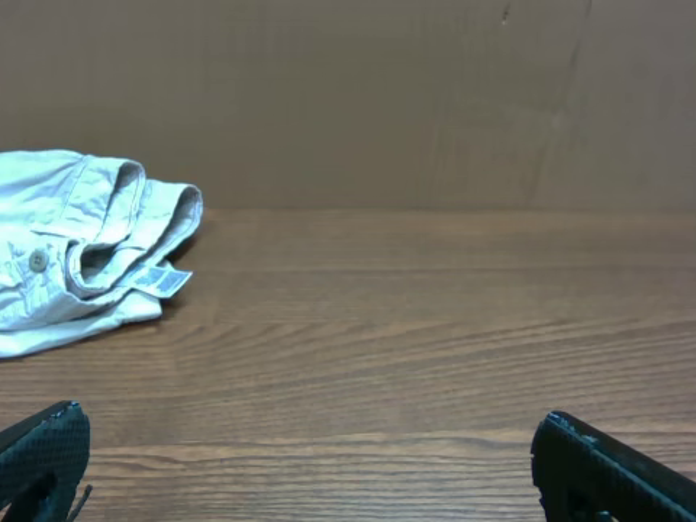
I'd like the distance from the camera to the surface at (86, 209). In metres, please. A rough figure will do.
Approximately 0.45 m.
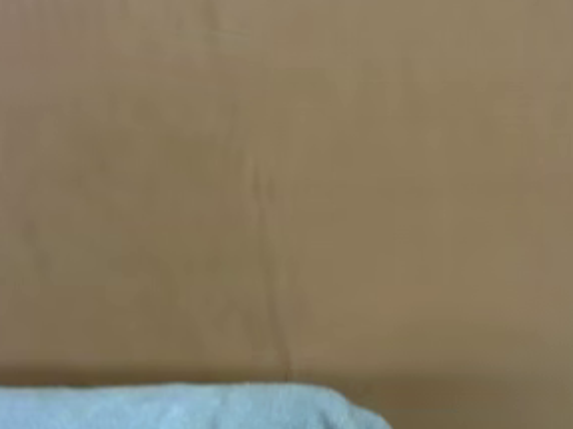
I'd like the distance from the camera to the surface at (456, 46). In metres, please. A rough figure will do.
Approximately 0.30 m.
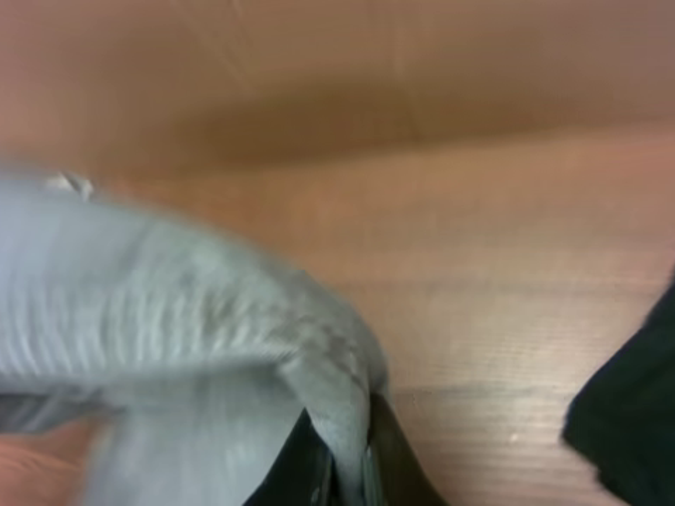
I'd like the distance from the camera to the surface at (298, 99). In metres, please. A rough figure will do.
Approximately 0.45 m.
